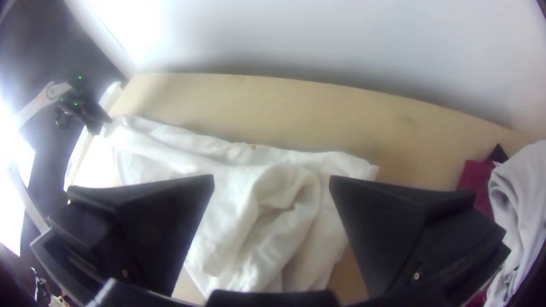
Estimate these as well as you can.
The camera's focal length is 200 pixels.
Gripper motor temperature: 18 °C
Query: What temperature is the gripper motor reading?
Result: 18 °C
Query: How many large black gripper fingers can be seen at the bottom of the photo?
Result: Two
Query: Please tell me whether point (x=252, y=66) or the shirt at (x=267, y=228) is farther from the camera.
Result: Point (x=252, y=66).
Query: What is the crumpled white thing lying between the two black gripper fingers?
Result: A piece of white cloth
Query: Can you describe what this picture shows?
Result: A gripper with two black fingers is held over crumpled white fabric on a light wooden surface, with grey and dark red cloth off to the right.
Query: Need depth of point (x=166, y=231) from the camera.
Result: Around 6.3 centimeters.
